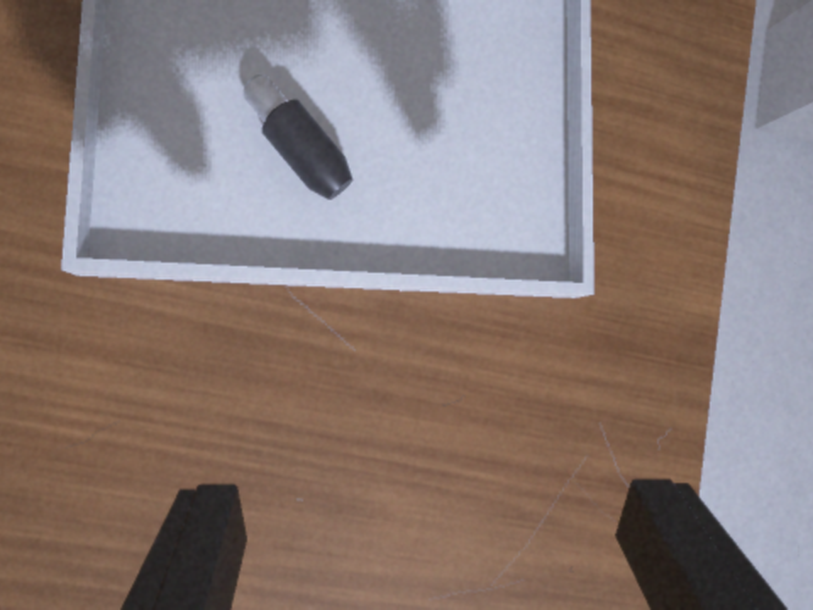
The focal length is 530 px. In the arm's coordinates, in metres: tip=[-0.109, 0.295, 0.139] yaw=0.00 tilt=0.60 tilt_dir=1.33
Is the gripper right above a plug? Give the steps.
Plug: pixel (298, 138)
Going straight down, the gripper lands at: (362, 435)
Offset right in the image ≈ -0.021 m
Offset up in the image ≈ 0.093 m
Image right, in the arm's axes = (cos(yaw), sin(yaw)) = (cos(0.00), sin(0.00)) = (1.000, 0.000)
Image up, in the arm's axes = (-sin(yaw), cos(yaw)) = (0.000, 1.000)
Move = offset right × image right + offset up × image up = -0.021 × (1.000, 0.000) + 0.093 × (0.000, 1.000) = (-0.021, 0.093) m
Goal = tip + move = (-0.109, 0.295) + (-0.021, 0.093) = (-0.130, 0.388) m
Distance to move = √((-0.021)² + 0.093²) = 0.095 m
Lined up (within 0.02 m)? 0.095 ≥ 0.02, so no
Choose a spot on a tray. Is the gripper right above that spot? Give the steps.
Tray: pixel (403, 110)
Going straight down, the gripper lands at: (362, 435)
Offset right in the image ≈ 0.016 m
Offset up in the image ≈ 0.111 m
Image right, in the arm's axes = (cos(yaw), sin(yaw)) = (cos(0.00), sin(0.00)) = (1.000, 0.000)
Image up, in the arm's axes = (-sin(yaw), cos(yaw)) = (0.000, 1.000)
Move = offset right × image right + offset up × image up = 0.016 × (1.000, 0.000) + 0.111 × (0.000, 1.000) = (0.016, 0.111) m
Goal = tip + move = (-0.109, 0.295) + (0.016, 0.111) = (-0.093, 0.406) m
Distance to move = √(0.016² + 0.111²) = 0.112 m
Lined up (within 0.02 m)? 0.112 ≥ 0.02, so no
